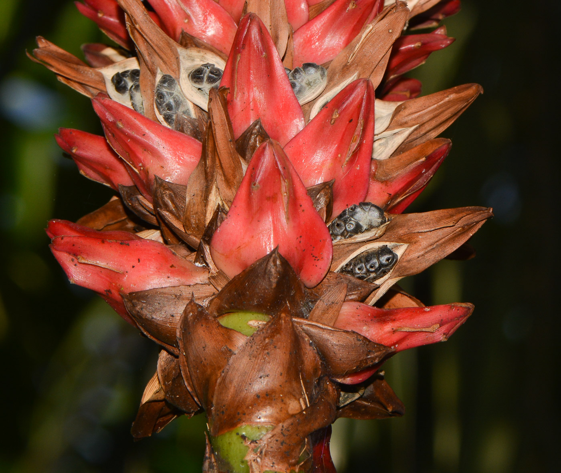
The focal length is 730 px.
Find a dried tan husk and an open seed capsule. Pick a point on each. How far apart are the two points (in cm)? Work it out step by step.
Dried tan husk: pixel (213, 169), depth: about 15.9 cm
Open seed capsule: pixel (200, 74), depth: about 17.3 cm
Gap across the image: about 2.4 cm
Depth gap = 17.3 - 15.9 = 1.4 cm
Total distance = sqrt(gap across the image^2 + depth gap^2) = sqrt(2.4^2 + 1.4^2) = 2.8 cm
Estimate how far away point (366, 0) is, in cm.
18.1
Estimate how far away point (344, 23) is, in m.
0.182
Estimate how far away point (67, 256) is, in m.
0.162
